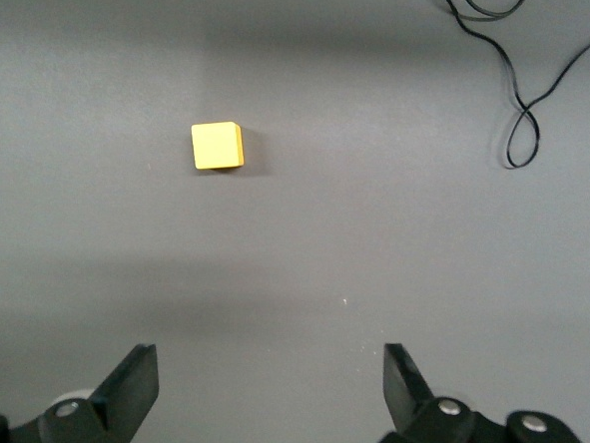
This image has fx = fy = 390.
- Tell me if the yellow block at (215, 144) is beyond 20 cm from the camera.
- yes
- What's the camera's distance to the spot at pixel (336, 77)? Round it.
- Around 48 cm.
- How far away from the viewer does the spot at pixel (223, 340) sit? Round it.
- Its depth is about 53 cm.
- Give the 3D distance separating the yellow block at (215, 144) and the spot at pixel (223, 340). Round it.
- approx 27 cm
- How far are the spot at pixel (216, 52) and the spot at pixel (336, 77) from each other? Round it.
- That's roughly 15 cm.
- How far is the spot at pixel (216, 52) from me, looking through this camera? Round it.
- Looks like 47 cm.
